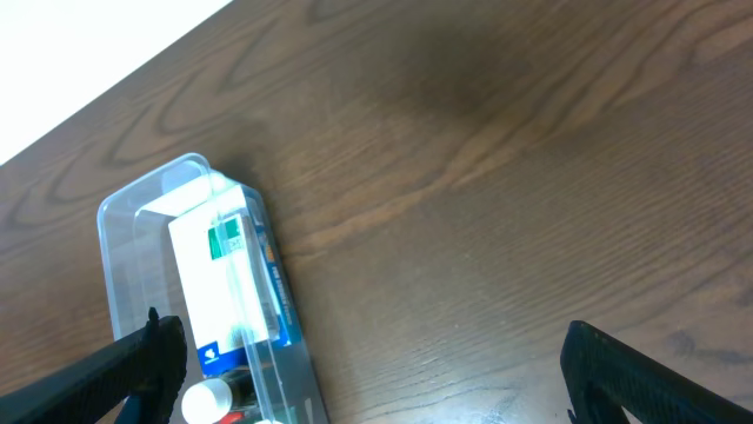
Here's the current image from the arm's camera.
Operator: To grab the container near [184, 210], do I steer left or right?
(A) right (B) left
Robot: (B) left
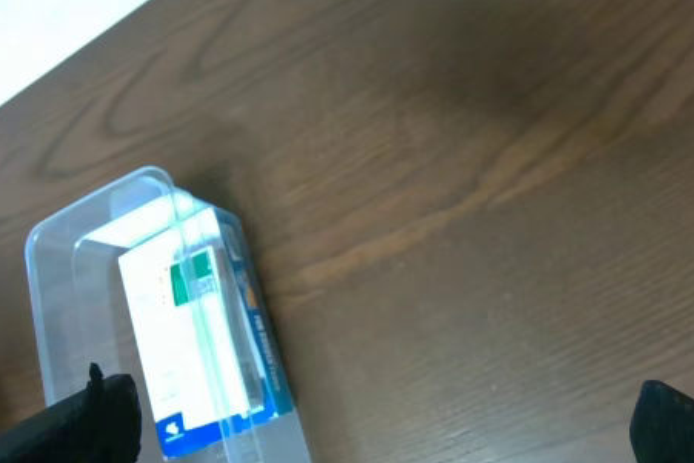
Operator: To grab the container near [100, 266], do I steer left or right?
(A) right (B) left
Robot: (B) left
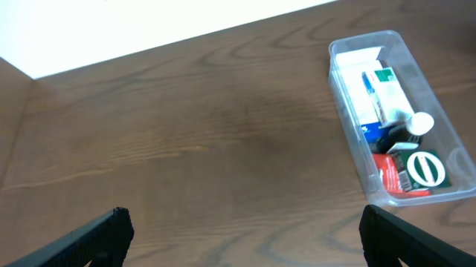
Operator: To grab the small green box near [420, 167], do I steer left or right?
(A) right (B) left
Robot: (A) right
